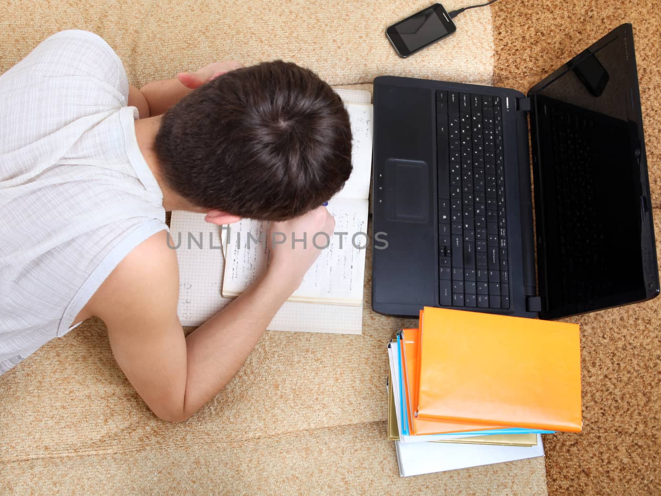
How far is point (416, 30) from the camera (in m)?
0.877
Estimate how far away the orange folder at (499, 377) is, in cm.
70.2
